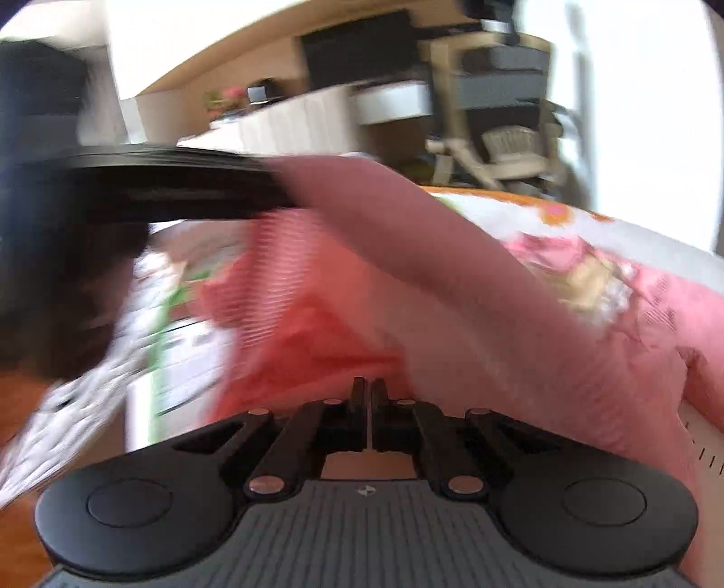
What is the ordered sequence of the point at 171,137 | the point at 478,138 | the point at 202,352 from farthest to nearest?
the point at 171,137 > the point at 478,138 > the point at 202,352

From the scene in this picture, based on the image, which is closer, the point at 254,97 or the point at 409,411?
the point at 409,411

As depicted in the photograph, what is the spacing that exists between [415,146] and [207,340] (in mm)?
1636

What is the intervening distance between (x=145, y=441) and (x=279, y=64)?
2.25 metres

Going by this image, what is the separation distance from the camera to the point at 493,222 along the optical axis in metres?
0.42

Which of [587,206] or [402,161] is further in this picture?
[402,161]

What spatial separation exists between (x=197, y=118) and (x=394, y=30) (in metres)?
1.51

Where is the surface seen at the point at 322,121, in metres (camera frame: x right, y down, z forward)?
(-0.210, -0.887, 1.418)

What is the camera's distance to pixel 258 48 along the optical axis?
5.335 feet

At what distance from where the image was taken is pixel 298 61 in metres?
1.67

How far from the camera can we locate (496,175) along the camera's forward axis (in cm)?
100.8

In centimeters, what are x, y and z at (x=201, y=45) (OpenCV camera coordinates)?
(-95.2, -151.4, 131.3)

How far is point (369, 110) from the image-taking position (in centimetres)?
141.7

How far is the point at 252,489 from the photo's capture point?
5.3 cm

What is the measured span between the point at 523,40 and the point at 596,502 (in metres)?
1.17

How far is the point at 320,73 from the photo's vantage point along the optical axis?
5.293ft

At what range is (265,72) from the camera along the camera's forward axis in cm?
173.2

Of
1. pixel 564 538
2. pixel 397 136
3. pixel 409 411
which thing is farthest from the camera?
pixel 397 136

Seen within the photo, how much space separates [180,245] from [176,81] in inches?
80.18

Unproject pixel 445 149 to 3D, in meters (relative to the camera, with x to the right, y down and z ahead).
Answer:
(0.255, -0.510, 0.982)

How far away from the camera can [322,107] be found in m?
1.38

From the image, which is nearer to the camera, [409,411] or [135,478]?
[135,478]

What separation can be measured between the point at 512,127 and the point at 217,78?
200.2 cm
